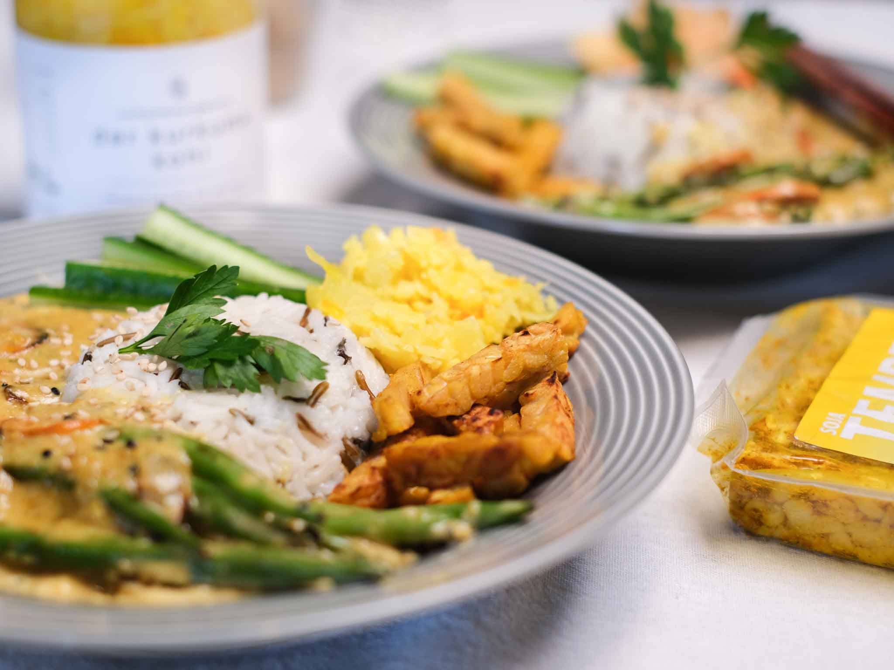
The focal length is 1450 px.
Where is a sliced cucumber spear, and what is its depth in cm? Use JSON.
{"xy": [151, 282], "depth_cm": 55.3}
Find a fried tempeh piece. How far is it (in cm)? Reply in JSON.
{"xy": [469, 462], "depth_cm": 43.4}
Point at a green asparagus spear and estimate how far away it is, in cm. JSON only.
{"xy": [418, 520], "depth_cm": 41.5}
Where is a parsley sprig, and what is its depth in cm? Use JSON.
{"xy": [222, 339], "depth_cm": 46.0}
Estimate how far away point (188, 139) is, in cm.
63.7
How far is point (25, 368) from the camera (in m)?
0.505
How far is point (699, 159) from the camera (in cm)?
72.3
